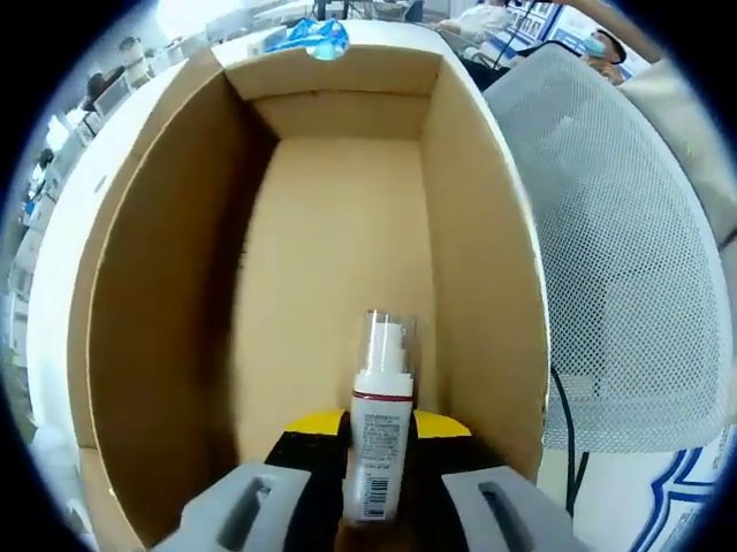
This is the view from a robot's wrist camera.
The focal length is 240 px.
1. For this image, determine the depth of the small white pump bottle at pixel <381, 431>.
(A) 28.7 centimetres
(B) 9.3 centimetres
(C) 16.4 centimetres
(B)
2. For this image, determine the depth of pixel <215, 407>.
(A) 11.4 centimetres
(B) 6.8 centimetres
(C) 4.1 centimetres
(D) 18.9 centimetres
(A)
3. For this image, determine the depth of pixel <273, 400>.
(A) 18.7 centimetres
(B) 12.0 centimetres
(B)
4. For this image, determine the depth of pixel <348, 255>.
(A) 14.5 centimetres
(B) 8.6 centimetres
(A)
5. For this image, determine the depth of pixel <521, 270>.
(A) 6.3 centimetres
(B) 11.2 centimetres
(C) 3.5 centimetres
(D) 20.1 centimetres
(A)
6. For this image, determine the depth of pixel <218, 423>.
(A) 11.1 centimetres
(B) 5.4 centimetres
(A)
